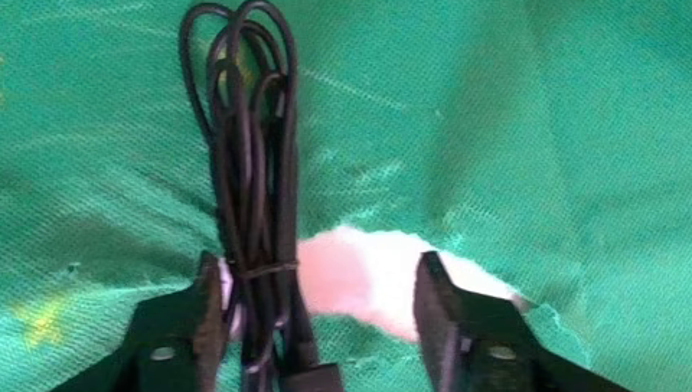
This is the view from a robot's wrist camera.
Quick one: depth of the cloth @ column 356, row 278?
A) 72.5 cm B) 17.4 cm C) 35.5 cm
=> B
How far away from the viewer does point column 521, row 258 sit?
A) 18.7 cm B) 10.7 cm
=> A
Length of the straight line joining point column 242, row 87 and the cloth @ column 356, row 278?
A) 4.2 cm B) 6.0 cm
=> B
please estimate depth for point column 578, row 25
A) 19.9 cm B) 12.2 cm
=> A
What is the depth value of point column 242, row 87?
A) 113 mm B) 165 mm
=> B
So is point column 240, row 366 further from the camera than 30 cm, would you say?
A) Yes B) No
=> B
